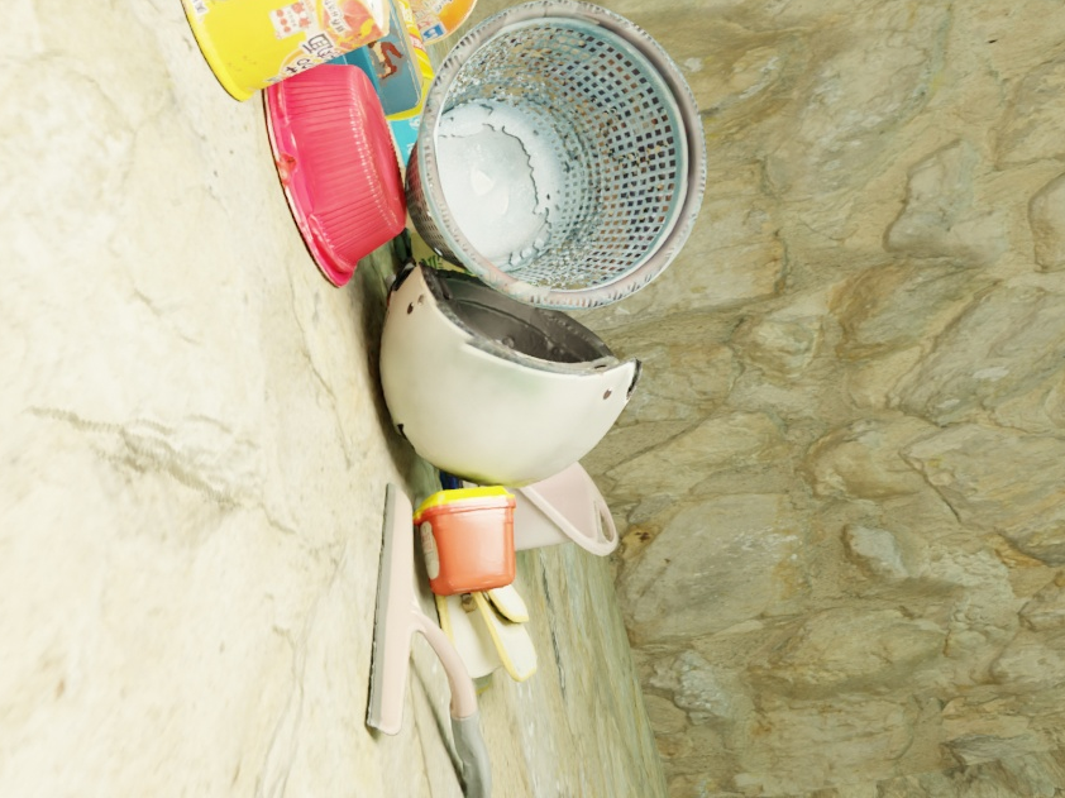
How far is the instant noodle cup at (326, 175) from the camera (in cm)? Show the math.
Endpoints: (281, 81), (347, 282)
Actual size ≈ 16.7 cm
Size in the image = √((347 − 281)² + (282 − 81)²) = 212 px
Focal length ≈ 1160 px
Depth = focal length × actual size ÷ size in the image = 1160 × 16.7 ÷ 212 = 91.4 cm
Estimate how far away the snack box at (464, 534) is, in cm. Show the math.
Endpoints: (464, 488), (464, 594)
Actual size ≈ 8.6 cm
Size in the image = 594 − 488 = 106 px
Depth = focal length × actual size ÷ size in the image = 1160 × 8.6 ÷ 106 = 94.1 cm
